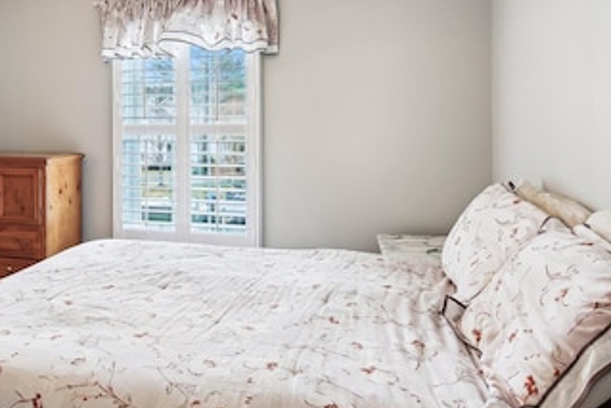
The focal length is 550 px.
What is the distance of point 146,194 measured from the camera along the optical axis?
3618mm

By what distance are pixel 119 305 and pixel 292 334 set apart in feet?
2.03

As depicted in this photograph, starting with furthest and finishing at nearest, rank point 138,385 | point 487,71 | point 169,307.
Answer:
point 487,71
point 169,307
point 138,385

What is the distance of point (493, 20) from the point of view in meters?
3.22

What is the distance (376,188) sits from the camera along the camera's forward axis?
11.3 feet

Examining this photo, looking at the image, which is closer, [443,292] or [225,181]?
[443,292]

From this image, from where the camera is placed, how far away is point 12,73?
3.56 m

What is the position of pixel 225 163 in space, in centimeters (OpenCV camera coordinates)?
(-54, -27, 352)

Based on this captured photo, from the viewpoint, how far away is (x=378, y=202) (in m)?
3.47

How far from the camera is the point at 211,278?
221 cm

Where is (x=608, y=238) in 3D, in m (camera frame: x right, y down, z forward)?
(0.76, 0.07, 1.62)

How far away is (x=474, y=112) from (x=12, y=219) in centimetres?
282

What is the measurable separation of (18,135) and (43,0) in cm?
99

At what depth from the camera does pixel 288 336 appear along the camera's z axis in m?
1.67

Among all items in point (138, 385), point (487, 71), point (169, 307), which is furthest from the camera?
point (487, 71)

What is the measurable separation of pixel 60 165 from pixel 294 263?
1.76 metres

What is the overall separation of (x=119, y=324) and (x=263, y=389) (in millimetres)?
592

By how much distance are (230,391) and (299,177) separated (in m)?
2.24

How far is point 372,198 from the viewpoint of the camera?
3.46 metres

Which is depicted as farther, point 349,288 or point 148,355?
point 349,288

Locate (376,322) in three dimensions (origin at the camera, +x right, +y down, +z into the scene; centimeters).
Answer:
(20, 36, 182)

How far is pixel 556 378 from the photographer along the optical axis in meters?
1.26

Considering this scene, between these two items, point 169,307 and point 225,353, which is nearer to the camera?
point 225,353
